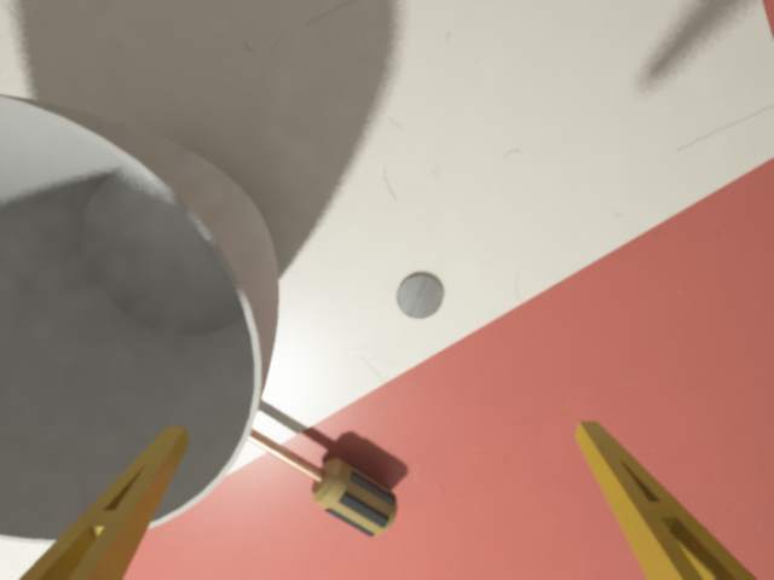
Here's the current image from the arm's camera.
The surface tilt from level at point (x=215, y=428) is 83°.
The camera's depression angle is 70°.
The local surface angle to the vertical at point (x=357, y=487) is 38°.
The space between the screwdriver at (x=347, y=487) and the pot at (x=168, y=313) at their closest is 31 millimeters.
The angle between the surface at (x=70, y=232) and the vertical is 16°.
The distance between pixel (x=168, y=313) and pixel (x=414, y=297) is 113 millimeters.
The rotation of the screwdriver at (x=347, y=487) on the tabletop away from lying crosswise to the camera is 40°.
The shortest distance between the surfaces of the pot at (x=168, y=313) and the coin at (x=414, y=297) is 55 millimeters.
